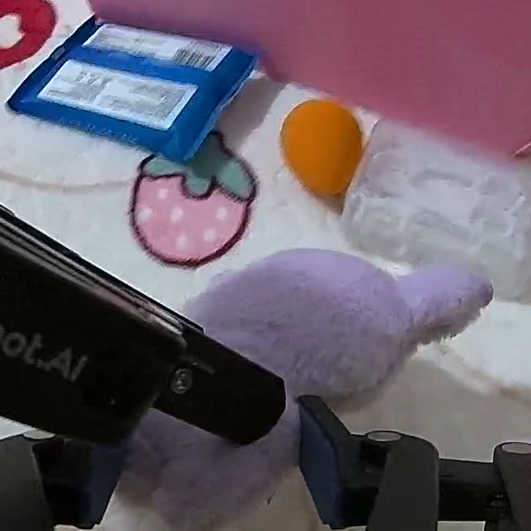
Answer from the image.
**Does nudging the blue wipes pack on its left side, as the camera sees it, move it closer or farther, relative to the orange ball?**
closer

**Someone directly in front of the camera, looking back at it, wants to face the blue wipes pack. Should they turn right or left?**
right

